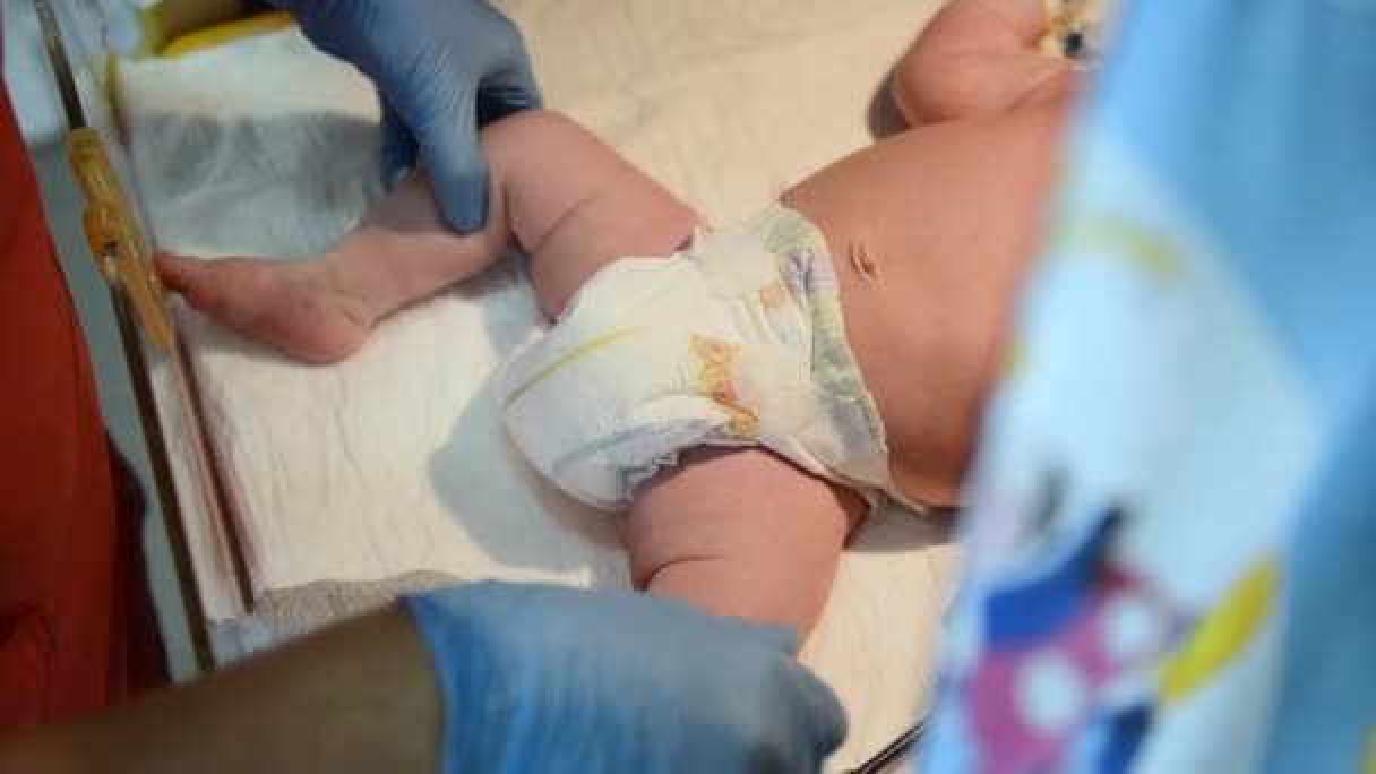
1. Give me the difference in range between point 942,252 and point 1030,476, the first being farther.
~33.4 cm
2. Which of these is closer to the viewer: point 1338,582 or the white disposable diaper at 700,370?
point 1338,582
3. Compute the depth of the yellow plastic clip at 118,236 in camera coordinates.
~77.1 cm
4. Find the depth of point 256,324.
~78.7 cm
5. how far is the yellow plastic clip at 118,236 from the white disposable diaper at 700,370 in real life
~20.0 cm
